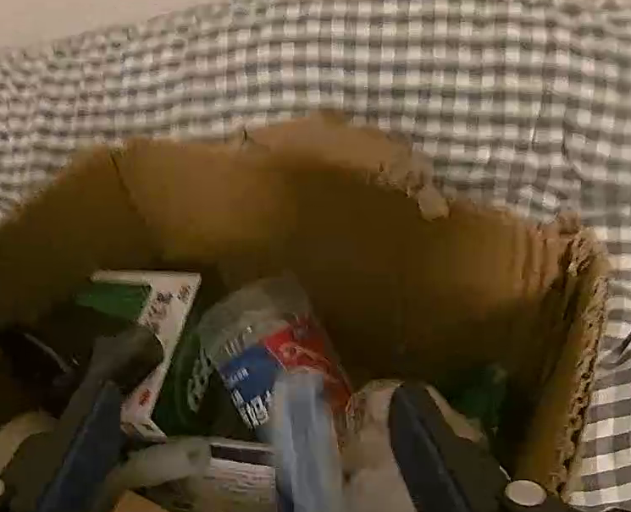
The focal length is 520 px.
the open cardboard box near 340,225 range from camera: 0.23 m
